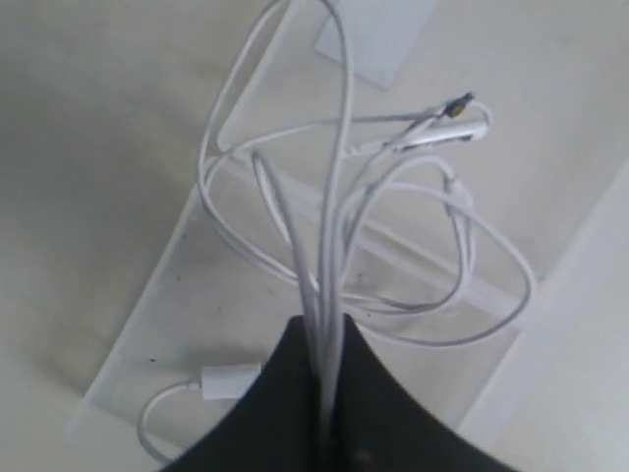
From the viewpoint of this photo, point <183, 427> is 158mm away.
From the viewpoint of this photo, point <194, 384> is 156mm away.
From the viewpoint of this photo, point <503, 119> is 141mm away.
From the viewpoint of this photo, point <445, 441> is 67mm away.
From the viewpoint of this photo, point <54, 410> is 159mm away.
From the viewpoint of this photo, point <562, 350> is 153mm away.
